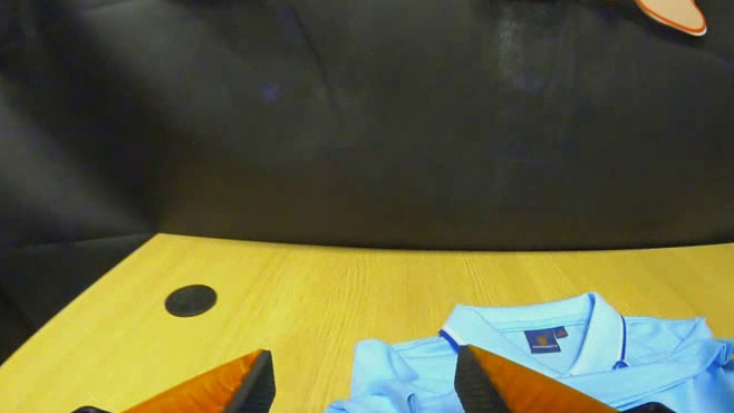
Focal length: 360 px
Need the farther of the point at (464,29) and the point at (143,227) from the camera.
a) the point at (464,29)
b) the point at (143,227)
b
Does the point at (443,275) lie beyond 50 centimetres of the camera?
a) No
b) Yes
a
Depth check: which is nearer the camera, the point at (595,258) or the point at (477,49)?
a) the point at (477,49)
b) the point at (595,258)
a
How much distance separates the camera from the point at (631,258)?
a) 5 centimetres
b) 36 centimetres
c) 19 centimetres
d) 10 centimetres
b
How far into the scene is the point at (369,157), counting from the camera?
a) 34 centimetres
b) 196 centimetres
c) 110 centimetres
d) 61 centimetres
a
